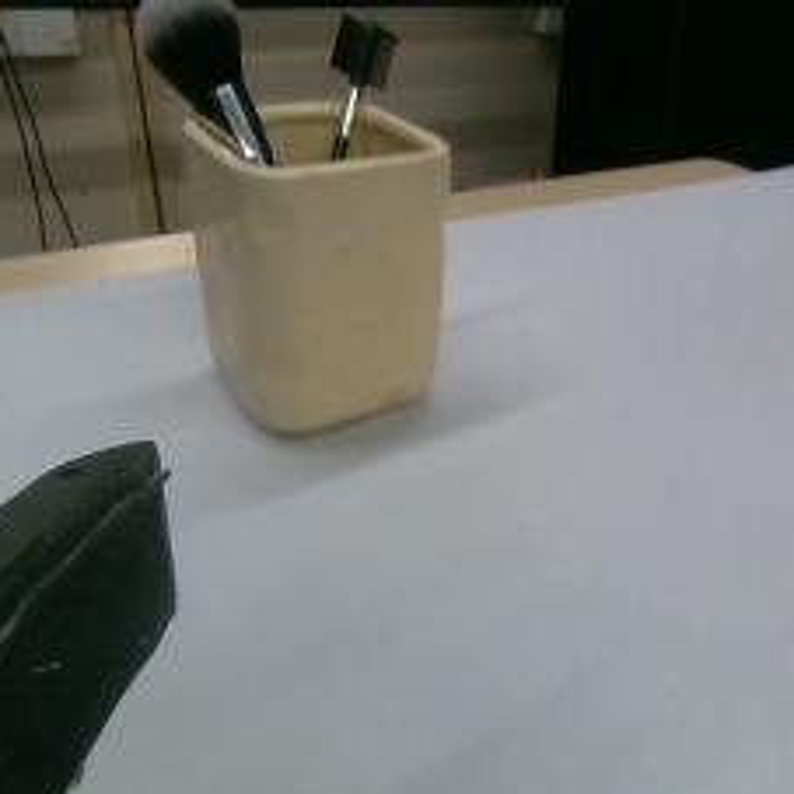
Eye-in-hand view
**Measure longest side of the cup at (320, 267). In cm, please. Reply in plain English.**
Maybe 13.3 centimetres.

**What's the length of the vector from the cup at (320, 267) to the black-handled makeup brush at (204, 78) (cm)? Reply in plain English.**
approx 8.3 centimetres

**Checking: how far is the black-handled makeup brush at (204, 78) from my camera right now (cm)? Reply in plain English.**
27.1 centimetres or so.

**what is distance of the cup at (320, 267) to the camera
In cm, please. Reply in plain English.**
Around 26.0 centimetres.

